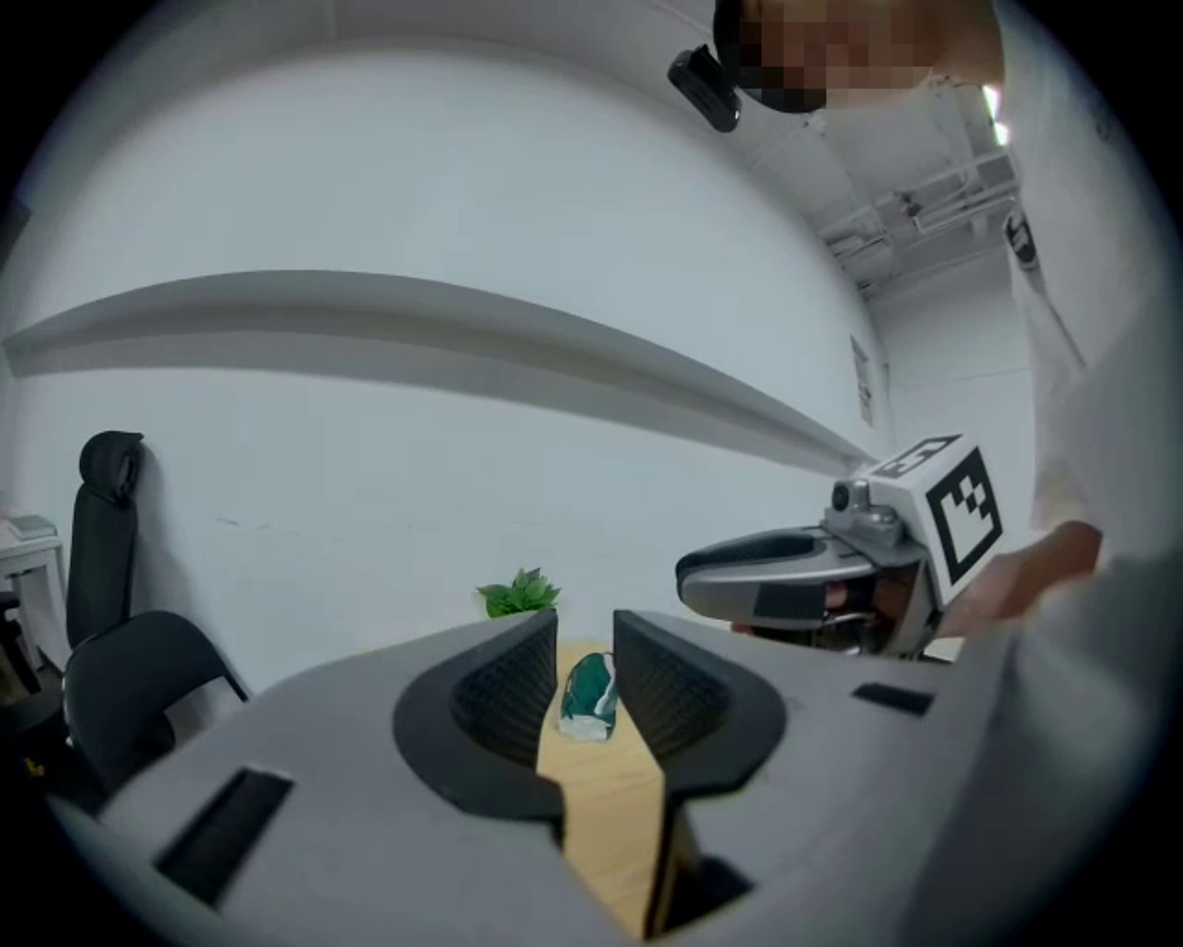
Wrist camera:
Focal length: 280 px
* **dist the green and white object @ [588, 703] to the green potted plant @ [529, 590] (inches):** 11.1
